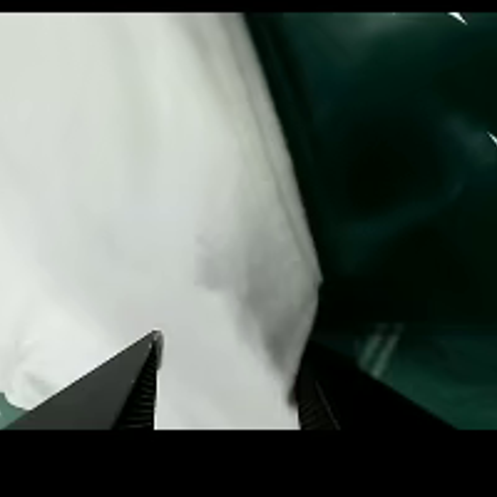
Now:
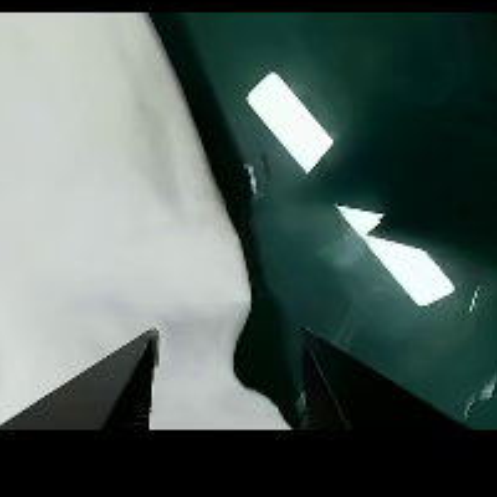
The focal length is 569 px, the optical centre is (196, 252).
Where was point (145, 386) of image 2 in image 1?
on the gripper
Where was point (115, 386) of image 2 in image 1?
on the gripper
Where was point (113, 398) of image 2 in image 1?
on the gripper
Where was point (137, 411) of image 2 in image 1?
on the gripper
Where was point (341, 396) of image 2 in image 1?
on the gripper
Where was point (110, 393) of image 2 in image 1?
on the gripper
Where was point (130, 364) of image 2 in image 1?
on the gripper
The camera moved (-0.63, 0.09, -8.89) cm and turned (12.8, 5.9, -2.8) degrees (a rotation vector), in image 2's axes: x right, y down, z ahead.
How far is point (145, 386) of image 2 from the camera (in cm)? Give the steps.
Match in image 1: it moves with the camera, so can't triangulate
Depth ≈ 15.1 cm
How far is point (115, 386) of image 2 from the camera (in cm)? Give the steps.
Match in image 1: it moves with the camera, so can't triangulate
Depth ≈ 12.8 cm
